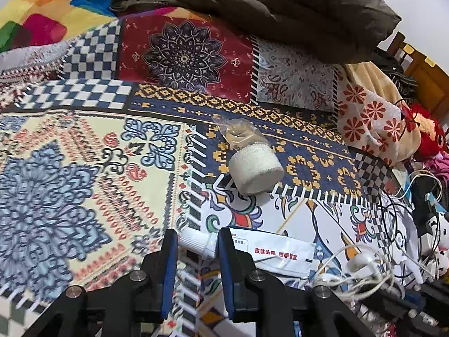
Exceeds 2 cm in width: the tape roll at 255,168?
Yes
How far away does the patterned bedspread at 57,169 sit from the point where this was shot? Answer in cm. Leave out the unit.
14.5
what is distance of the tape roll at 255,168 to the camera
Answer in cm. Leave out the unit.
14.0
